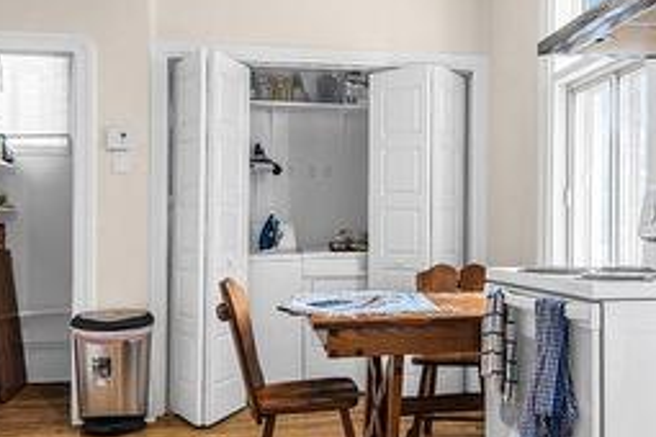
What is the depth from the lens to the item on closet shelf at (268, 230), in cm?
500.2
